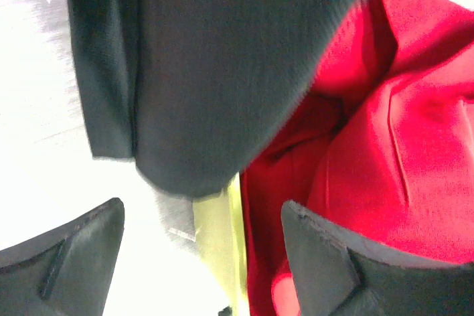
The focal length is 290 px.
how far forward must the claw go to be level with the red cloth at <405, 128>
A. 0.045 m
B. 0.022 m
Answer:
A
In which direction and by how much should the end effector translate sideways to align with the red cloth at <405, 128>?
A. left by 0.125 m
B. right by 0.125 m
Answer:
B
